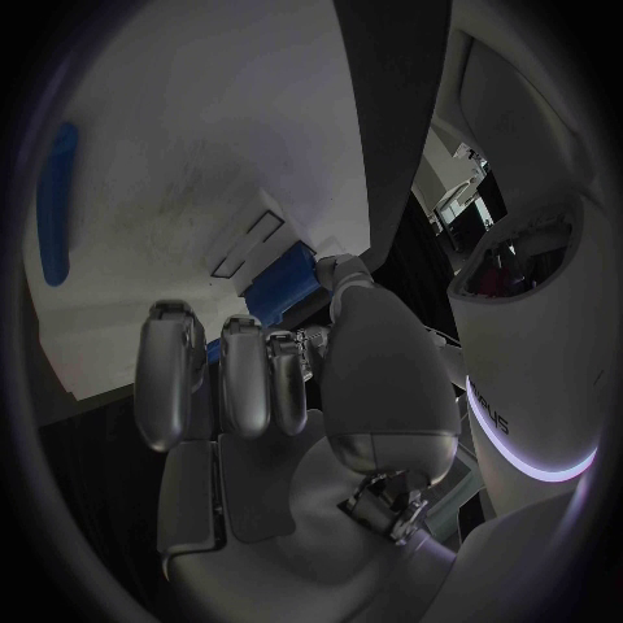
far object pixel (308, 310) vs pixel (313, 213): Pixel (308, 310)
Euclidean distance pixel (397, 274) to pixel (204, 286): 1309 millimetres
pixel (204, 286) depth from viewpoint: 132 millimetres
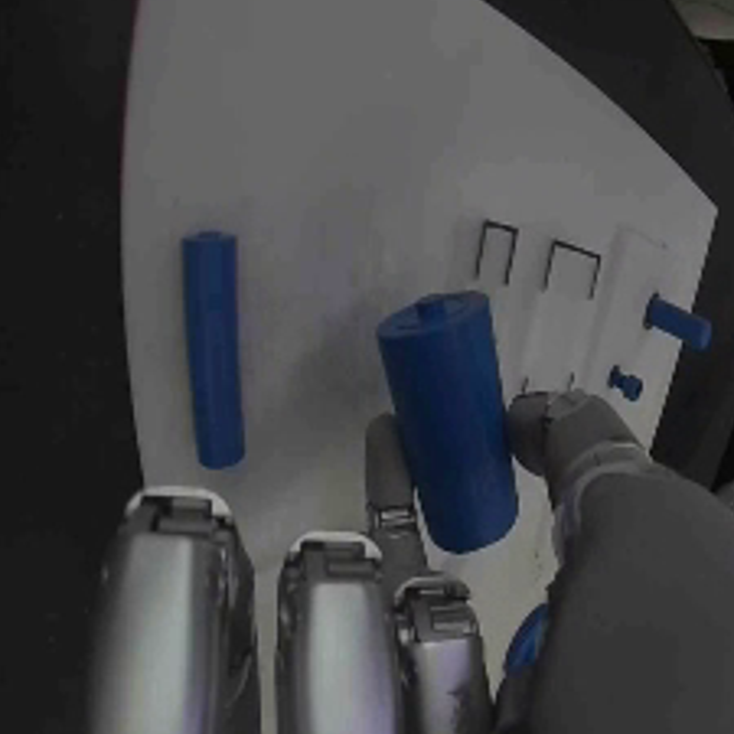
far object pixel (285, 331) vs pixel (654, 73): Pixel (654, 73)
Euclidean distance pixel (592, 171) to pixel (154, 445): 205 millimetres
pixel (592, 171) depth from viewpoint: 194 millimetres
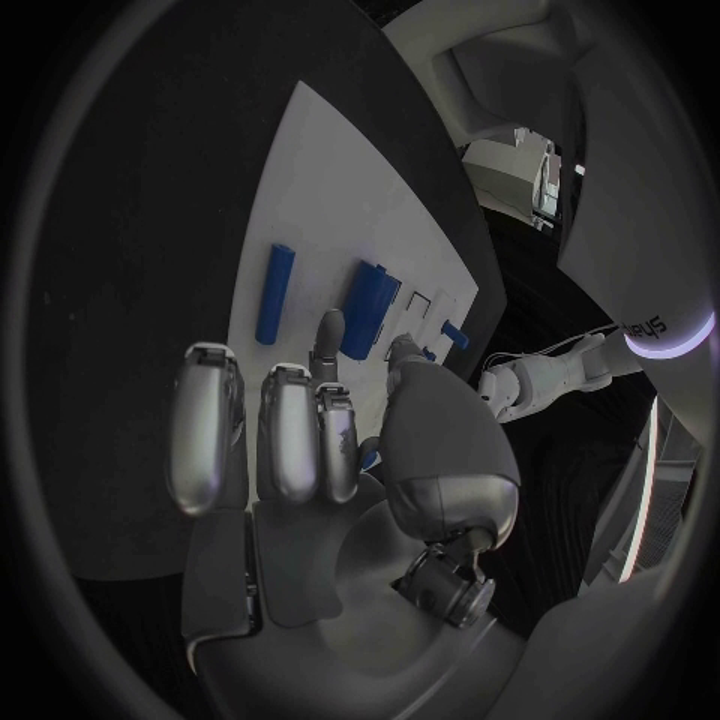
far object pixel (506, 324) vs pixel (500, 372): Pixel (506, 324)
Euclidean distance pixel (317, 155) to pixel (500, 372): 461 millimetres
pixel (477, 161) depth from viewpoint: 869 millimetres
